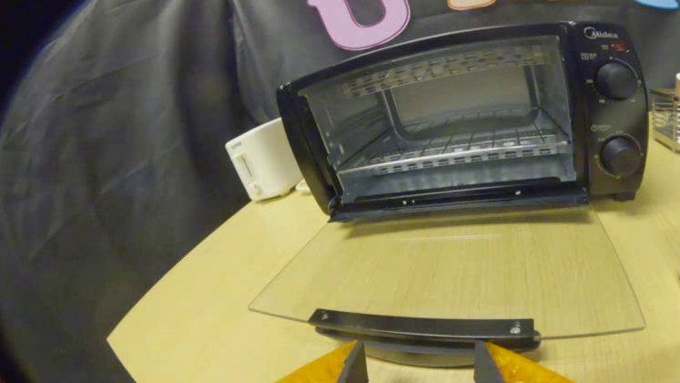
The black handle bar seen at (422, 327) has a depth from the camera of 137 mm.
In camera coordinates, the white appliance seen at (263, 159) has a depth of 592 mm.
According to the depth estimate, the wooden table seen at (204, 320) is 301 mm from the camera.
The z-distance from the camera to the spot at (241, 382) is 190 mm.
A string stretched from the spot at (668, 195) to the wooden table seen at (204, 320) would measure 547 mm.
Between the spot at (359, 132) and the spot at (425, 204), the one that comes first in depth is the spot at (425, 204).
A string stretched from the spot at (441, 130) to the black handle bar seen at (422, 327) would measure 359 mm.
